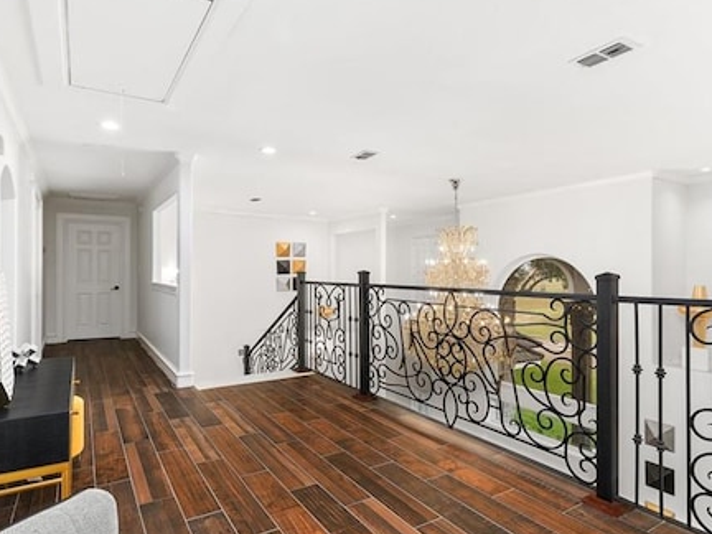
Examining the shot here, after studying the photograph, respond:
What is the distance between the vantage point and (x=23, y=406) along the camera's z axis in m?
1.67

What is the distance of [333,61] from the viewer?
104 inches

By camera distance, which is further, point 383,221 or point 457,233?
point 383,221

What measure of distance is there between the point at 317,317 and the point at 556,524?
137 inches

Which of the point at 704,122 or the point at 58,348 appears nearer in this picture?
the point at 704,122

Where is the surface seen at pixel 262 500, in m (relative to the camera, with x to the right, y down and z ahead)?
(-0.48, 1.19, 2.27)

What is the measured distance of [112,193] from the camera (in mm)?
7171

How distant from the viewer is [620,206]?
5.64 m

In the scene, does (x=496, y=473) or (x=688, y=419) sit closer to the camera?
(x=688, y=419)

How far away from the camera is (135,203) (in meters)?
8.15

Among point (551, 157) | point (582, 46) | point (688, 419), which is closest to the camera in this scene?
point (688, 419)

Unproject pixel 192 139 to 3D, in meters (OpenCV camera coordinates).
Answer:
(-1.54, -1.19, 4.19)

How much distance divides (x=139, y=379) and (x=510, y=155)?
4.61m

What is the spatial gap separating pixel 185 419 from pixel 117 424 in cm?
49

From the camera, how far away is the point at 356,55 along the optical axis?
8.43 ft

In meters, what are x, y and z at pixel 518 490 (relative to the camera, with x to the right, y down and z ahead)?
(0.85, 1.18, 2.38)

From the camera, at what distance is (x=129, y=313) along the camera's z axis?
26.3 ft

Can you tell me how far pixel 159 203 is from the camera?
593cm

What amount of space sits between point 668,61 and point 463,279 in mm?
3685

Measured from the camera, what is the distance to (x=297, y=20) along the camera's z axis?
2.22 m

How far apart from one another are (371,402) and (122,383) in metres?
2.72

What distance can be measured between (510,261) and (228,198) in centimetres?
470

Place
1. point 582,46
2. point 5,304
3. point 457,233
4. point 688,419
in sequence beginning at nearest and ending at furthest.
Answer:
1. point 5,304
2. point 688,419
3. point 582,46
4. point 457,233
